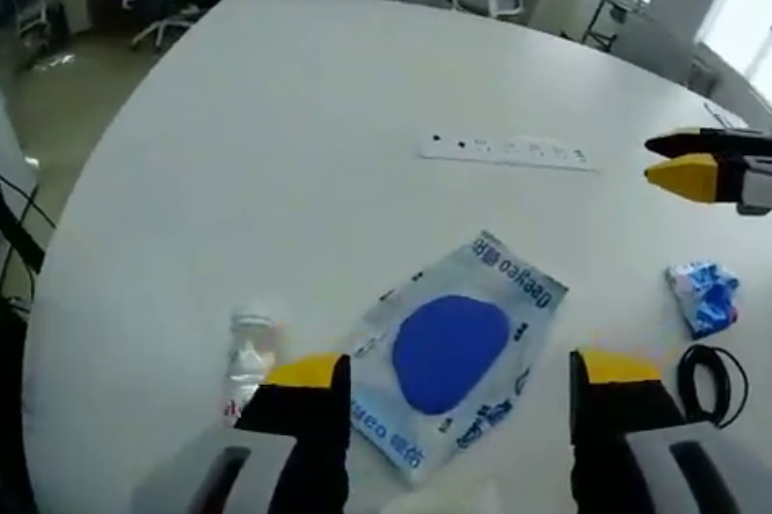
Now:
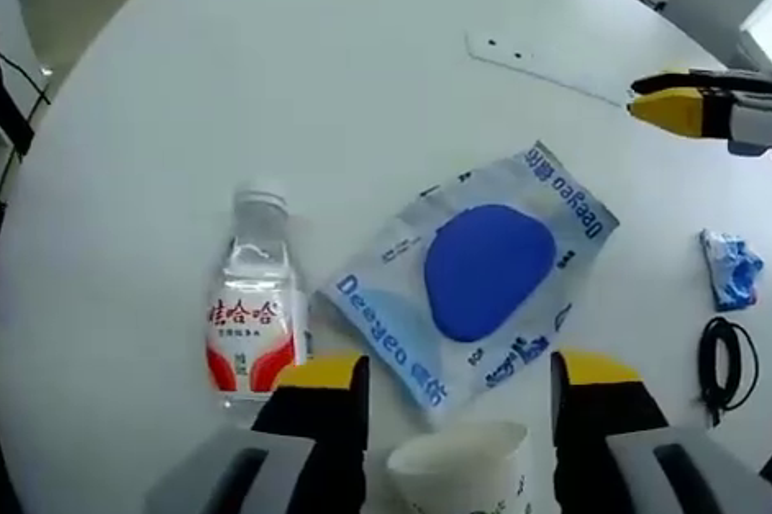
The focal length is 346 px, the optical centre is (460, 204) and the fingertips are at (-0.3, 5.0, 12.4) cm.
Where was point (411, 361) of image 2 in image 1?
[390, 434]
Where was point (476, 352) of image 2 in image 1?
[445, 422]
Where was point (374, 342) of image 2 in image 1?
[356, 422]
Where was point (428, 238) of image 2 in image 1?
[393, 333]
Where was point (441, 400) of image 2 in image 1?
[420, 462]
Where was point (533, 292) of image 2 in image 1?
[492, 364]
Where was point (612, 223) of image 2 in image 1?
[560, 290]
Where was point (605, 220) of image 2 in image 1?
[553, 289]
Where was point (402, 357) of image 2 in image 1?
[382, 431]
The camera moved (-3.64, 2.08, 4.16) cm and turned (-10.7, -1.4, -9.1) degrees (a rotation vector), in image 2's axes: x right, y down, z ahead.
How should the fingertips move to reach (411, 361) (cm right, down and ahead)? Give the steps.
Same point in image 1: (390, 434)
Lens distortion: too large to triangulate
Depth by eye ≈ 17.6 cm
Right of the camera ≈ -2.7 cm
Down from the camera ≈ 8.7 cm
From the fingertips = (right, down, depth) - fingertips = (-2.7, 8.7, 17.6) - (-0.3, 5.0, 12.4) = (-2.4, 3.7, 5.2) cm
Would closing now pinch that exact spot? no
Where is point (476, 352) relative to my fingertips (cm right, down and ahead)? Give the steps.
Same point in image 1: (445, 422)
Lens distortion: too large to triangulate
Depth by eye ≈ 19.9 cm
Right of the camera ≈ 1.0 cm
Down from the camera ≈ 9.2 cm
From the fingertips = (right, down, depth) - fingertips = (1.0, 9.2, 19.9) - (-0.3, 5.0, 12.4) = (1.3, 4.2, 7.5) cm
Would closing now pinch that exact spot? no
